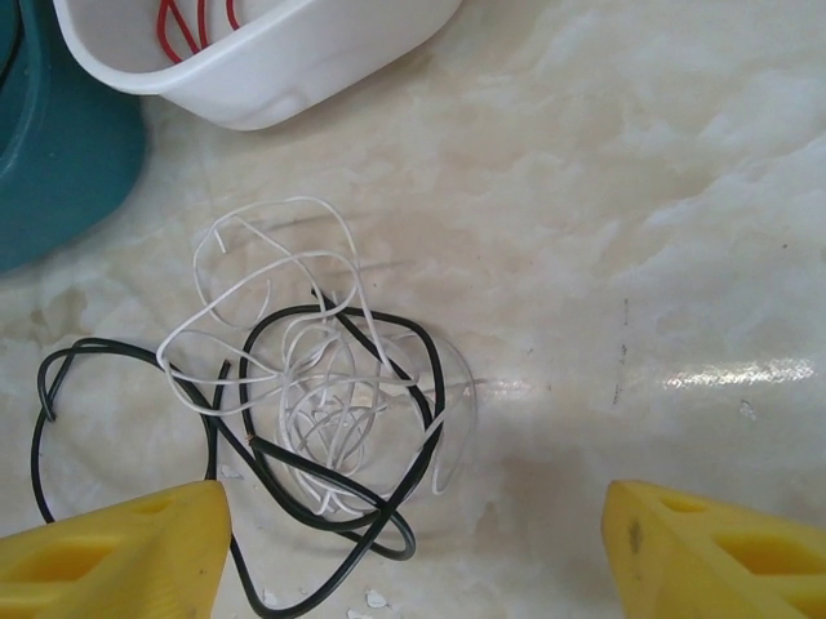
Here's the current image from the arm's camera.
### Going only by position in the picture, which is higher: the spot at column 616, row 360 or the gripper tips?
In the picture, the spot at column 616, row 360 appears higher than the gripper tips.

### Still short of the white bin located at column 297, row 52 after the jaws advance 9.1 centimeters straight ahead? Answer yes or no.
Yes

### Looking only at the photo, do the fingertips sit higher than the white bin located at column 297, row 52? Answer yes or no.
No.

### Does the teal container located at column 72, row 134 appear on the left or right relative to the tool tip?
For the teal container located at column 72, row 134, it's left.

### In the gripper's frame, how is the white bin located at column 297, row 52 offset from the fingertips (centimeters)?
In the end effector's frame, the offset from the fingertips to the white bin located at column 297, row 52 is 4.1 centimeters left, 7.9 centimeters up and 13.0 centimeters forward.

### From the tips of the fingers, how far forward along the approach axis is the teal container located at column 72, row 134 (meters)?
0.146 meters.

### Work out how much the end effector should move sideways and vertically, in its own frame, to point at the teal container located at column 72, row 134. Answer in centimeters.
The gripper should go 13.7 centimeters left and 5.0 centimeters up.

